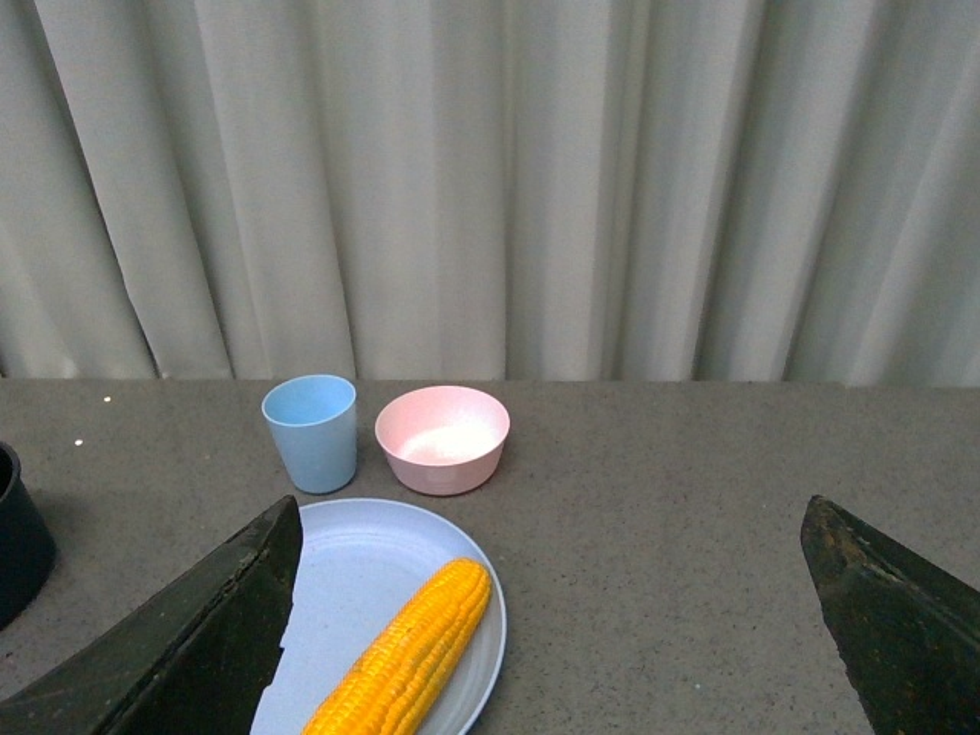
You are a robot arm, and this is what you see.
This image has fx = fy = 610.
The distance from the fingertips to the plate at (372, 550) is 40 centimeters.
Depth aside, aligning with the corn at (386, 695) needs a move of 6 centimeters left and 24 centimeters down.
The corn appears at a camera distance of 32 centimeters.
